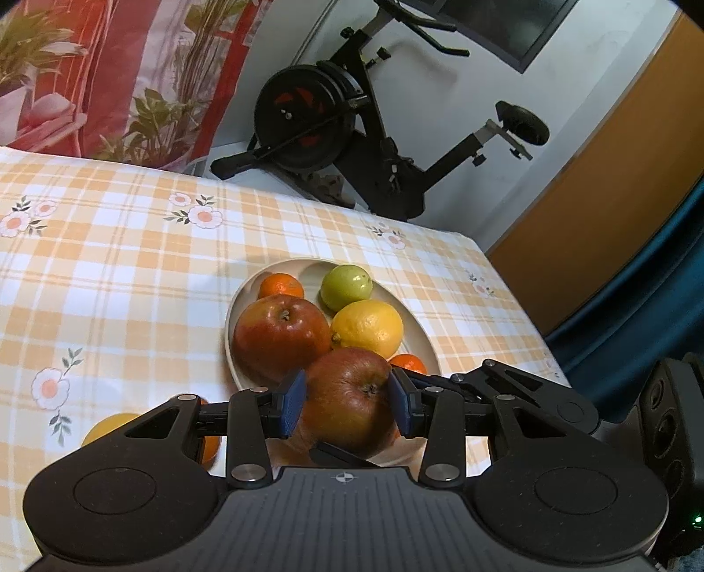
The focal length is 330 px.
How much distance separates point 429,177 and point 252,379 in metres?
1.075

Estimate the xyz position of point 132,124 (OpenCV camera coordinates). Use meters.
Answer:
(-0.450, -0.367, 0.516)

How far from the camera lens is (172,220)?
290 millimetres

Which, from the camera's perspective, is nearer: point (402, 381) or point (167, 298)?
point (402, 381)

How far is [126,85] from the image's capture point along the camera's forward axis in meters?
0.421

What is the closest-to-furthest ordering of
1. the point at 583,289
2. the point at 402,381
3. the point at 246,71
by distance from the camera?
the point at 402,381 < the point at 583,289 < the point at 246,71

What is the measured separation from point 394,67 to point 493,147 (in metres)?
0.557

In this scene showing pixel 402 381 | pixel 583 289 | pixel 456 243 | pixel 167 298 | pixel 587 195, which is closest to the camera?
pixel 402 381

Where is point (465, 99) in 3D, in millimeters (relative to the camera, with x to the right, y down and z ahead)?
(504, -827, 1124)

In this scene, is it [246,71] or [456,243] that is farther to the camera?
[246,71]

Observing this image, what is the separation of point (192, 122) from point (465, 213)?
115.5 cm

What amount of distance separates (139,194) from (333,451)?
1.038ft

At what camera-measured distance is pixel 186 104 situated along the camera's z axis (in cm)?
63.3

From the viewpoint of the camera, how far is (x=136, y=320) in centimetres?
20.9

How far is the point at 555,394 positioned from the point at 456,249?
44.5 cm

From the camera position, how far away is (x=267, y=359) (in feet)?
0.679

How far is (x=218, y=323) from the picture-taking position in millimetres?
247

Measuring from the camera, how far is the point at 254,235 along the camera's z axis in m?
0.335

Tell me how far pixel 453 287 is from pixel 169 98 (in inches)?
28.05

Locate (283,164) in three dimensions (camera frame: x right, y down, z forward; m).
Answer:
(-0.265, -0.578, 1.327)

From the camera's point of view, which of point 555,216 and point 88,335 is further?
point 555,216

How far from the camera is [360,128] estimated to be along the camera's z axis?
3.852 ft

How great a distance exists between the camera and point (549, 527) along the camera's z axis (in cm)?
3.8
